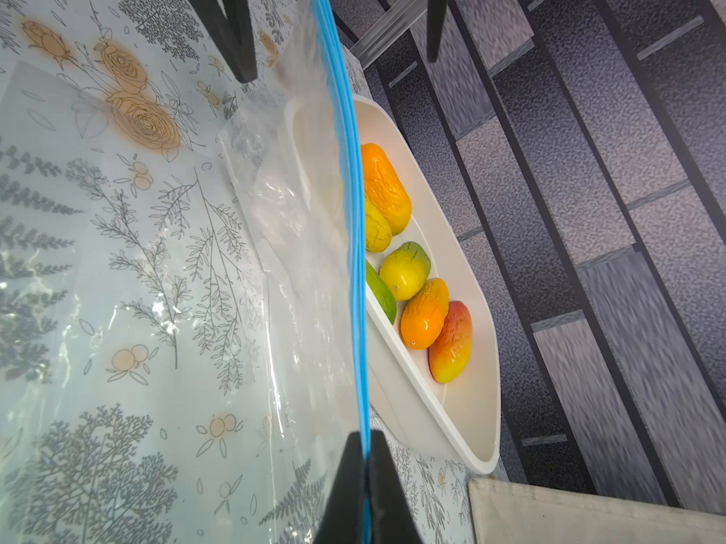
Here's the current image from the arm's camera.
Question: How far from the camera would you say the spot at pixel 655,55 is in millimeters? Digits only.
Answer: 448

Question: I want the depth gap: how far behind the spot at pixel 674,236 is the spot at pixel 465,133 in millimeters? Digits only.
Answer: 152

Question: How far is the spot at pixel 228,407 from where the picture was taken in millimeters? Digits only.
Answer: 189

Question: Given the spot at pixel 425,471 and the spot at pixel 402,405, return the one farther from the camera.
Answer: spot at pixel 425,471

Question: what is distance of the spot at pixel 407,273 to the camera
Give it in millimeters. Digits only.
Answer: 364

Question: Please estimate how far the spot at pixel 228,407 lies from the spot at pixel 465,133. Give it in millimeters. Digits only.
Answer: 594

